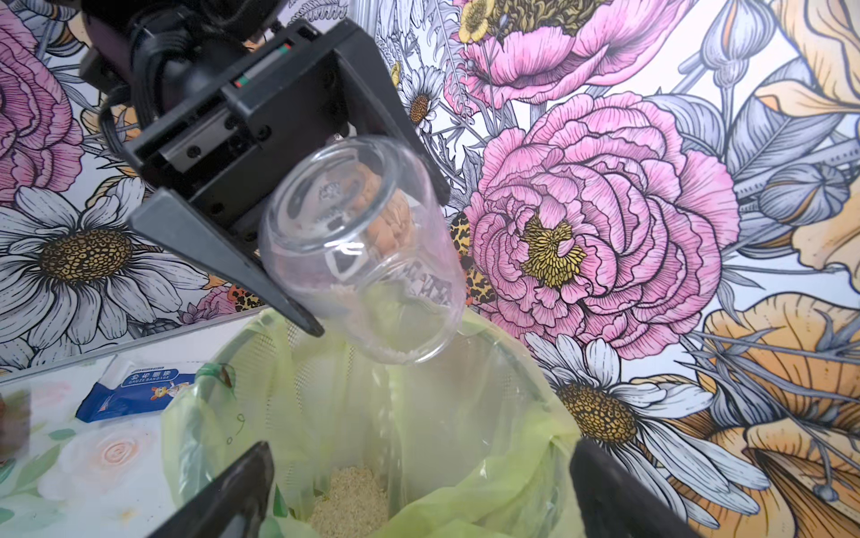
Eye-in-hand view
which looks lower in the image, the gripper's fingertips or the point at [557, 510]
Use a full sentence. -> In the image, the point at [557, 510] appears lower than the gripper's fingertips.
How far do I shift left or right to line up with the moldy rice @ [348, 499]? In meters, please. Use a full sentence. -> For the fingers to line up with the moldy rice @ [348, 499], the hand should shift 0.086 meters to the left.
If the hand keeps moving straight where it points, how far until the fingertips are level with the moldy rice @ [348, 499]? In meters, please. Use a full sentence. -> The fingertips would draw level with the moldy rice @ [348, 499] after a forward move of 0.139 meters.
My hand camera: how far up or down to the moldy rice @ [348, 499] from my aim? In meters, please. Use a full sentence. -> Aligning the fingers with the moldy rice @ [348, 499], as seen in the wrist camera, takes a vertical move of 0.270 meters down.
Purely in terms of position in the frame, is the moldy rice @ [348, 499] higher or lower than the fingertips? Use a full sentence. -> In the frame, the moldy rice @ [348, 499] appears lower than the fingertips.
